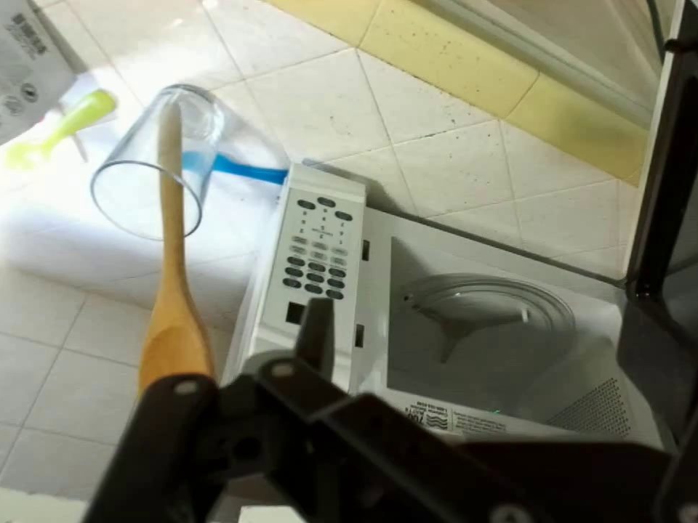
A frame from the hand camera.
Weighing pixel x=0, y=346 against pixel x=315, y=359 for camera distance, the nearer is pixel x=315, y=359.
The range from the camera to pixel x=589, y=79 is 479 millimeters.
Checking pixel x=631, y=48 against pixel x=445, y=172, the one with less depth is pixel x=631, y=48.
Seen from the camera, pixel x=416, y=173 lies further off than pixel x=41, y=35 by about 102 millimeters.
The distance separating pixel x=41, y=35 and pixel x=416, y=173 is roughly 357 millimeters.
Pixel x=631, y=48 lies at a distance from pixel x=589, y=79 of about 42 millimeters.
